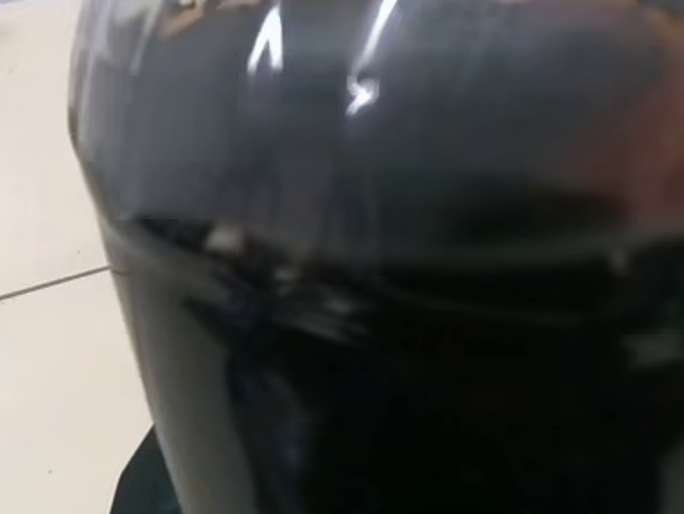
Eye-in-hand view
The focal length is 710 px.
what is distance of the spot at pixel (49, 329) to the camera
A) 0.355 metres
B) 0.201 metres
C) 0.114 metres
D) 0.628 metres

B

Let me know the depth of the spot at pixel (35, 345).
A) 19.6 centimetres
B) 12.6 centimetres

A

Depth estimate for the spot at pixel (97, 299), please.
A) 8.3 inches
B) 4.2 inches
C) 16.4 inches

A

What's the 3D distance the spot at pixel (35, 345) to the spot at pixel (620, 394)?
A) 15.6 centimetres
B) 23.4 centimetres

A

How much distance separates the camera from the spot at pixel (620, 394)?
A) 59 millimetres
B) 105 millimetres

B

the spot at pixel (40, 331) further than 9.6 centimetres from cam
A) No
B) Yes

B

